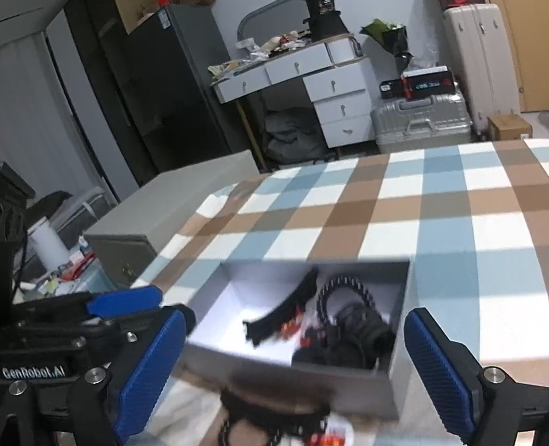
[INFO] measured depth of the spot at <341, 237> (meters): 0.368
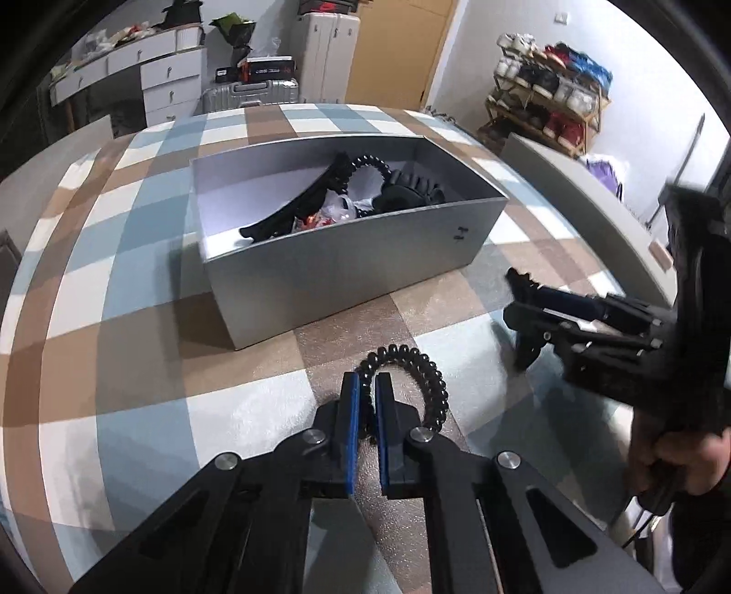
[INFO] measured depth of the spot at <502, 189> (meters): 0.319
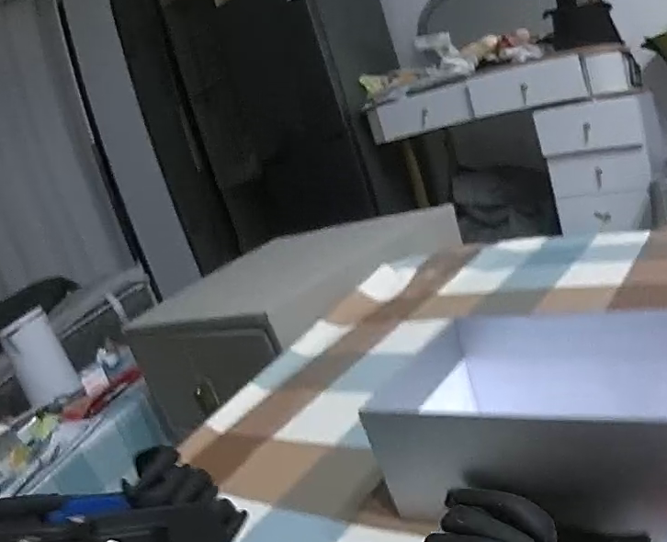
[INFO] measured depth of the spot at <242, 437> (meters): 0.416
